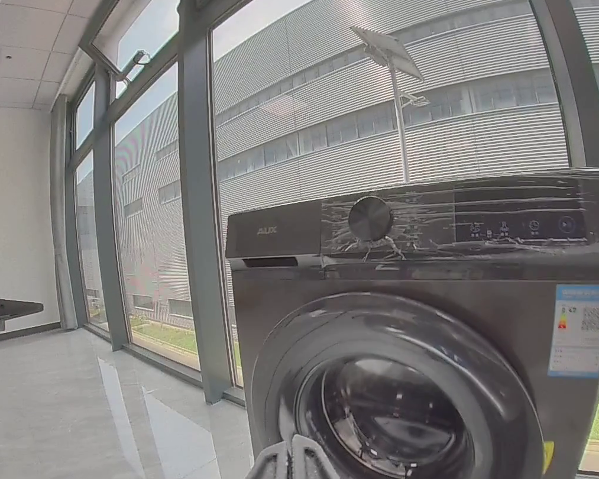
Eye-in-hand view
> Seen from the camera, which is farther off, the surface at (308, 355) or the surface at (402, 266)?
the surface at (308, 355)
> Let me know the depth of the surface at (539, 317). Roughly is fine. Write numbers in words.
two hundred ninety-four millimetres
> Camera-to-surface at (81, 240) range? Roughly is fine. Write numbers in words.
three thousand one hundred seventy-two millimetres
